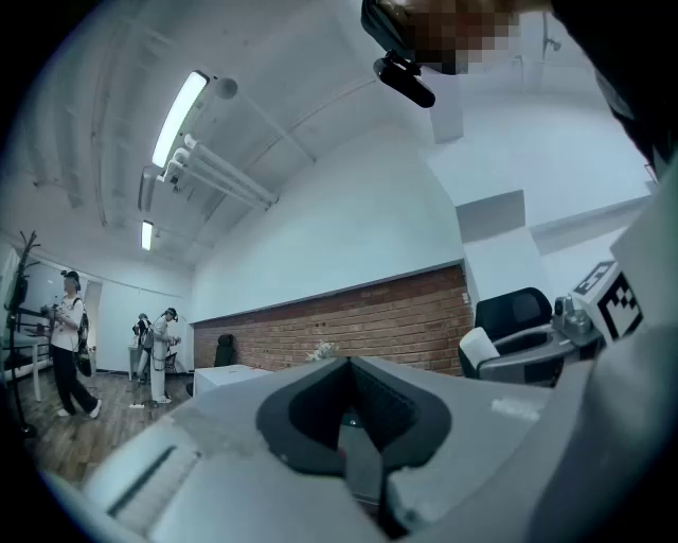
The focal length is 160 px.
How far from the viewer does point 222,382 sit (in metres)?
0.962

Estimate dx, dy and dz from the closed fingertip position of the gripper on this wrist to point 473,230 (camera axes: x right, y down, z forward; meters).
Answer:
(0.655, -0.278, 0.557)

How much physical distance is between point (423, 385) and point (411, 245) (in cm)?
95.8

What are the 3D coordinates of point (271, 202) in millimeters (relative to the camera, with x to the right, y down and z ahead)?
(-925, -949, 1882)

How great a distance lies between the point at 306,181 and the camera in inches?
64.89

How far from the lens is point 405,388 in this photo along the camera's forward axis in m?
0.063

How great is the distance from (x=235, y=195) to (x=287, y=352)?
190.8 cm

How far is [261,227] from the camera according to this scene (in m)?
1.911

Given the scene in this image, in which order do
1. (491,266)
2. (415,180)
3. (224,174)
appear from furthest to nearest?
1. (224,174)
2. (415,180)
3. (491,266)

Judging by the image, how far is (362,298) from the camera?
3.735 feet

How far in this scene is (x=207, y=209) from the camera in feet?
7.162

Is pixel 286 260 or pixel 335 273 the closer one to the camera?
pixel 335 273

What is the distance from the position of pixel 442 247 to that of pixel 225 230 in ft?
11.460

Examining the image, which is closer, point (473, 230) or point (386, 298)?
point (473, 230)

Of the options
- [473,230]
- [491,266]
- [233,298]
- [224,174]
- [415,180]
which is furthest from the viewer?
[233,298]

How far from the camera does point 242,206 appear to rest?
2232 mm

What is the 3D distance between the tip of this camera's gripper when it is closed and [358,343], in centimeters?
106.0

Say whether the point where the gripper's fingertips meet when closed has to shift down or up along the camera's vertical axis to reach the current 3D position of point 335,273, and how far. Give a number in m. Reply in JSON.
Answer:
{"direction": "up", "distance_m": 0.064}

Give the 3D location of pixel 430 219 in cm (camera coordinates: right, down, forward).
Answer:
(54.2, -34.4, 88.5)

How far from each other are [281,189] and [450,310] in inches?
89.26

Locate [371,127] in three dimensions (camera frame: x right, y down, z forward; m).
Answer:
(0.313, -1.609, 1.371)

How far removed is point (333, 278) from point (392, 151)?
3.961 feet

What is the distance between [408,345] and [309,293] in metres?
0.792

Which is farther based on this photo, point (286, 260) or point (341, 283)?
point (286, 260)

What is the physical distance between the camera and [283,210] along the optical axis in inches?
67.97

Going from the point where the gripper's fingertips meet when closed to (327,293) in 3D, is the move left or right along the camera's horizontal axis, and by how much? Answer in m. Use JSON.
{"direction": "left", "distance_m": 0.117}

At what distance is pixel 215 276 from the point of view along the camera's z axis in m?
2.484
